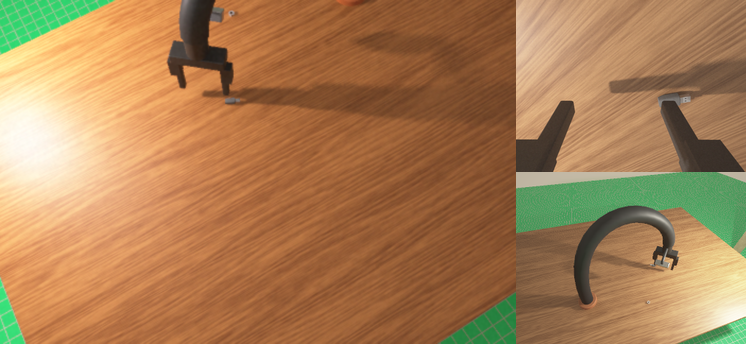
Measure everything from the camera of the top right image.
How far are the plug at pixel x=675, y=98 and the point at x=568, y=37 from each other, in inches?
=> around 5.2 in
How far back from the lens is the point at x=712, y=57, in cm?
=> around 16.8 cm
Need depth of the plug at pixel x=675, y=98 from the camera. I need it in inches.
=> around 7.1 in
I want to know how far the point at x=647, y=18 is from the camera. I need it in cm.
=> around 14.4 cm
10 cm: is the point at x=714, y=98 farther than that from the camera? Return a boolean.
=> true
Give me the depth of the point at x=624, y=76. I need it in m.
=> around 0.174 m
